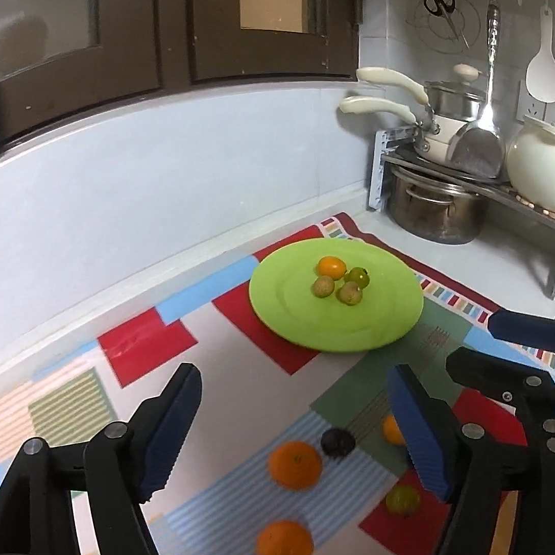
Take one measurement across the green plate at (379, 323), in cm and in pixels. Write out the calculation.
Actual size ~ 21.8 cm
Opposite edges: (248, 295), (423, 295)
Size in pixels = 423 - 248 = 175 px
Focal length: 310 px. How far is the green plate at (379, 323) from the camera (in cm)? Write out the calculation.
Depth = focal length * actual size / size in pixels = 310 * 21.8 / 175 = 38.6 cm
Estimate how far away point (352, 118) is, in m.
0.475
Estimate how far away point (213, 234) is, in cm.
40.6
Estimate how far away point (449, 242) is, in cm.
50.7
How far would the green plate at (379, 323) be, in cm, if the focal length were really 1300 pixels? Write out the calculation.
Depth = focal length * actual size / size in pixels = 1300 * 21.8 / 175 = 161.9 cm
